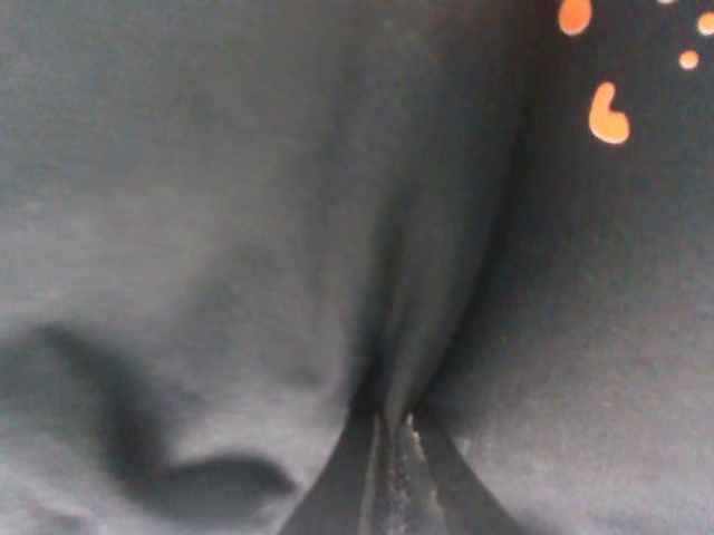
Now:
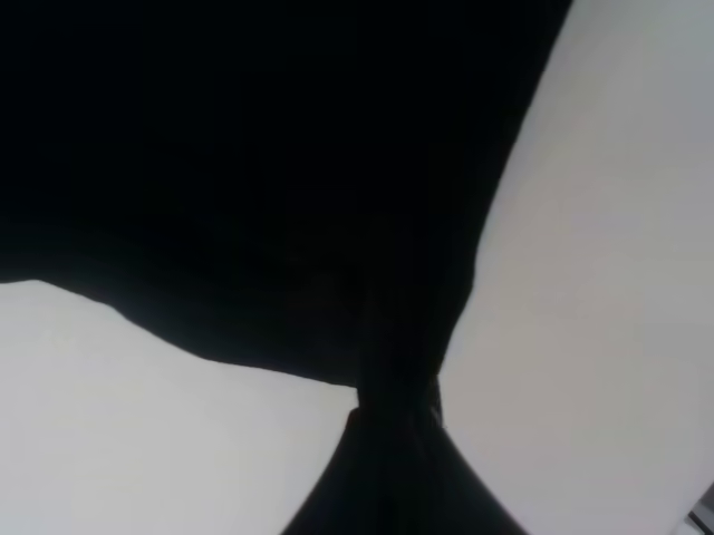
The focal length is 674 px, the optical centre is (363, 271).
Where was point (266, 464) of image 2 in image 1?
out of view
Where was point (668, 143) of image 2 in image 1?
out of view
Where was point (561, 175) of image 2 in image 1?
out of view
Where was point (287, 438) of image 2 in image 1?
out of view
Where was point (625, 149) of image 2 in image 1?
out of view
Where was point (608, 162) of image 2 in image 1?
out of view
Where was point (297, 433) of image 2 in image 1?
out of view
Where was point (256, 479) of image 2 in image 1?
out of view
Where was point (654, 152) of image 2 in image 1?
out of view
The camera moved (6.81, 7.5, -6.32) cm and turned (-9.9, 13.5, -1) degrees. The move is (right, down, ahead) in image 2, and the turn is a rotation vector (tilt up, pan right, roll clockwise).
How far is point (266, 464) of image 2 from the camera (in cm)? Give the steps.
In image 1: out of view, so can't triangulate
Depth by eye ≈ 30.1 cm
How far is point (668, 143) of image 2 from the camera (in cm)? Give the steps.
In image 1: out of view, so can't triangulate
Depth by eye ≈ 24.1 cm
